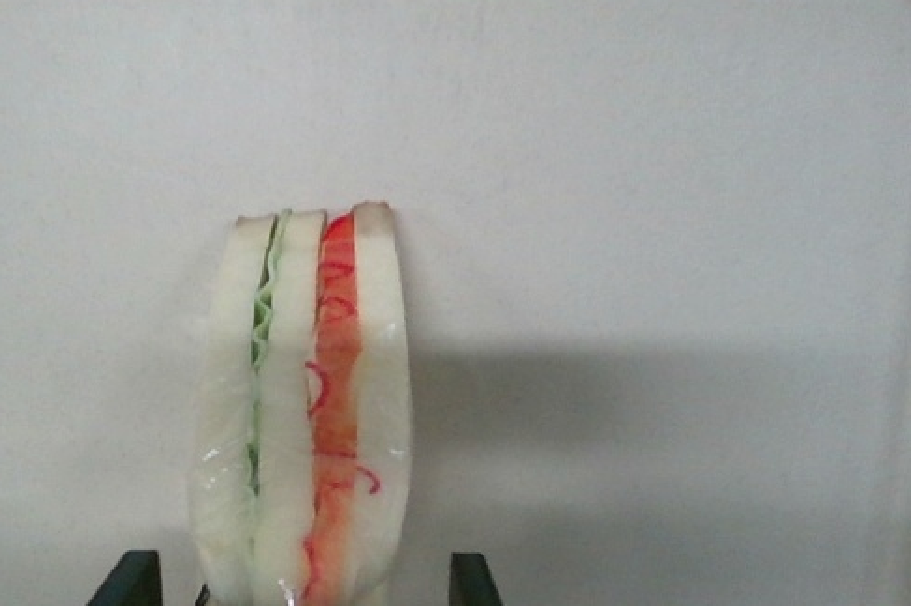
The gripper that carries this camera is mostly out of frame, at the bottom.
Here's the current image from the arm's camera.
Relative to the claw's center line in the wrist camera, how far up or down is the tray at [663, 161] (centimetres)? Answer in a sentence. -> Relative to where the jaws point in the wrist view, the tray is 9.8 centimetres up.
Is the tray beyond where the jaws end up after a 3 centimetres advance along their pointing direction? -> yes
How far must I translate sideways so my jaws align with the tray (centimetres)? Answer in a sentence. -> The TCP must translate sideways to align with the tray, by 10.0 centimetres right.
